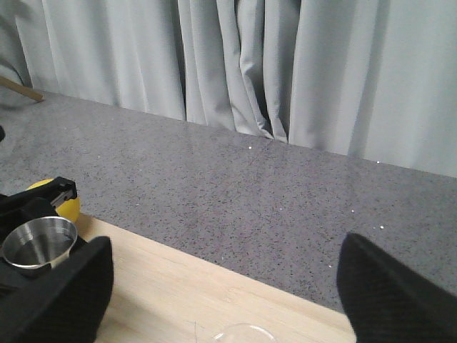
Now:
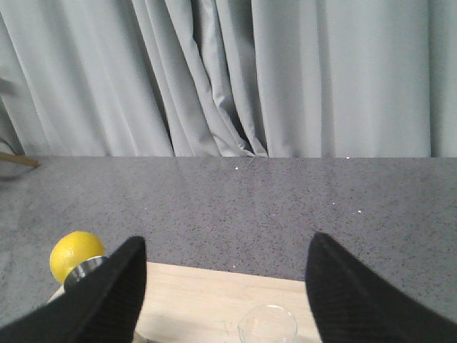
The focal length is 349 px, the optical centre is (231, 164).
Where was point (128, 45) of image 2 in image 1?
out of view
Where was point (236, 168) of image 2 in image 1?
[250, 147]
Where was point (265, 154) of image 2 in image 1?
[285, 139]
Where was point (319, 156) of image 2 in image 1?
[345, 153]
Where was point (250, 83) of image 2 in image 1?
[286, 54]
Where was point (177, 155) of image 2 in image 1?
[188, 120]
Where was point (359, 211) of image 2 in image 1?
[381, 226]
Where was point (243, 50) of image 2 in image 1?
[286, 12]
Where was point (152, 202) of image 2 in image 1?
[149, 165]
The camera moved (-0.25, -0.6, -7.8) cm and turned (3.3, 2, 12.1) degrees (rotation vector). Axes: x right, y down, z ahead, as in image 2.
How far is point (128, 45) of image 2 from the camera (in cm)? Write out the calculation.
In image 1: out of view, so can't triangulate
Depth ~ 72.0 cm
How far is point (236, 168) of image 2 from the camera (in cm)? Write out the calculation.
In image 1: (250, 147)
Lens distortion: small
Without the rotation = (250, 147) rotated by (-3.3, -2, -12.1) degrees = (236, 165)
Parallax in y = 165 - 168 = -3 px, too small to triangulate
Depth ~ 71.6 cm
